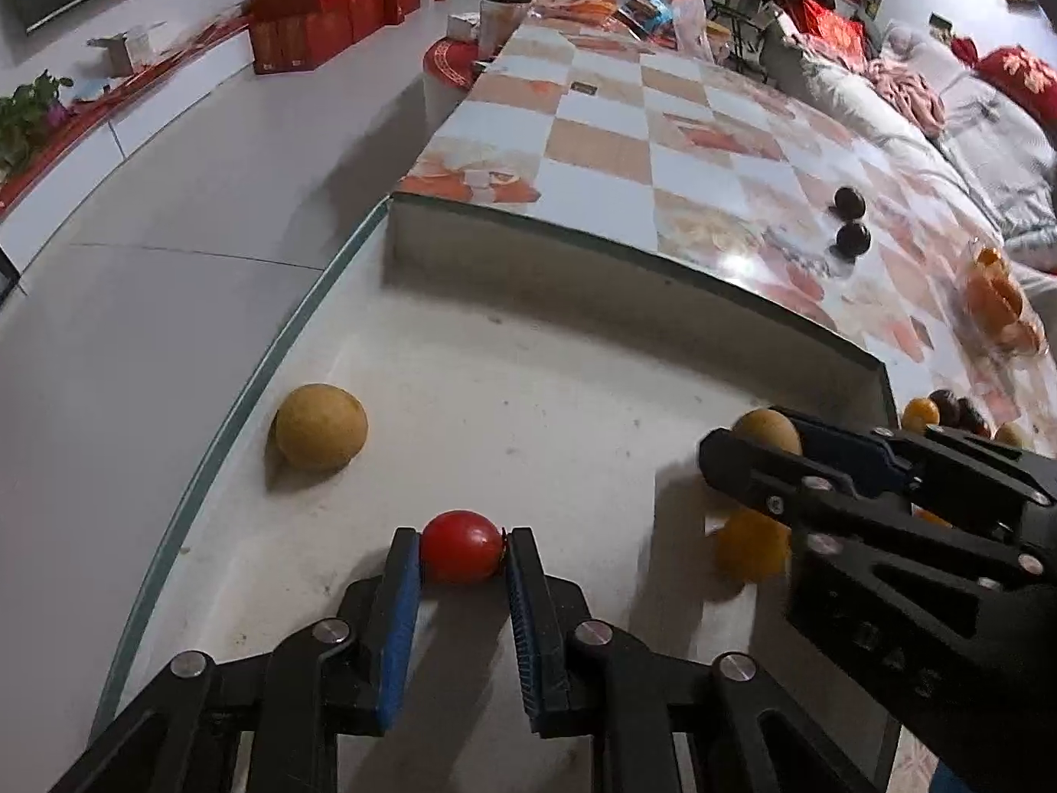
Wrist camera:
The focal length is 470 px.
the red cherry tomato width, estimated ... 2.1cm
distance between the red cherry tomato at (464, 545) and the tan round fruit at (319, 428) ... 5.1cm
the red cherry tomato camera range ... 11.3cm
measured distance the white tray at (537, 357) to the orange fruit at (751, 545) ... 9.5cm
